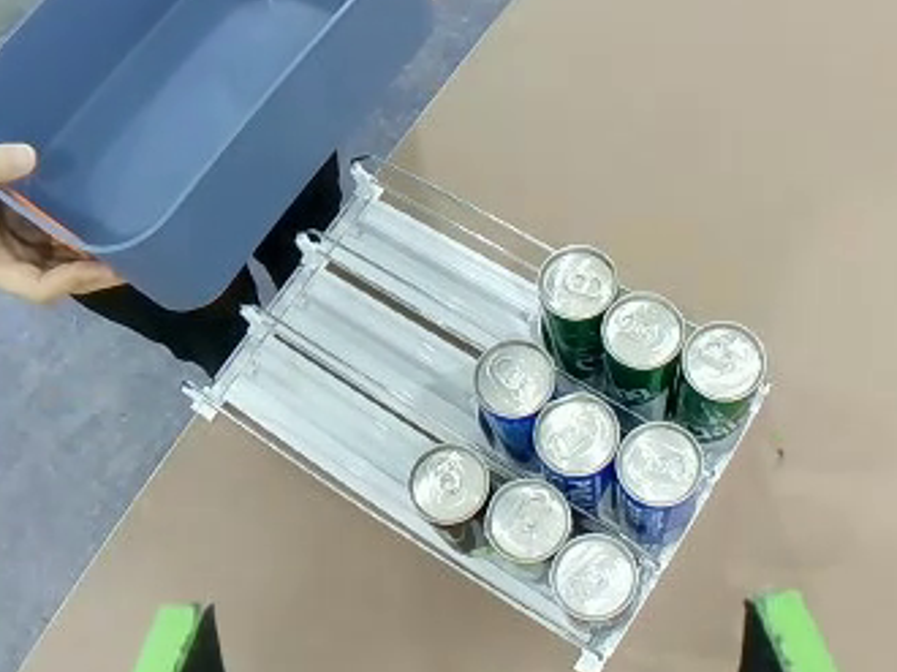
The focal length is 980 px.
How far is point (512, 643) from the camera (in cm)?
66.8
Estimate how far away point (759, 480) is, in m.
0.691
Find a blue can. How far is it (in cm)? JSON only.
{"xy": [574, 428], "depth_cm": 57.7}
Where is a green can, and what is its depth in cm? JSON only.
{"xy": [727, 357], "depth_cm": 58.3}
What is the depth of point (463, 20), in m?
2.085
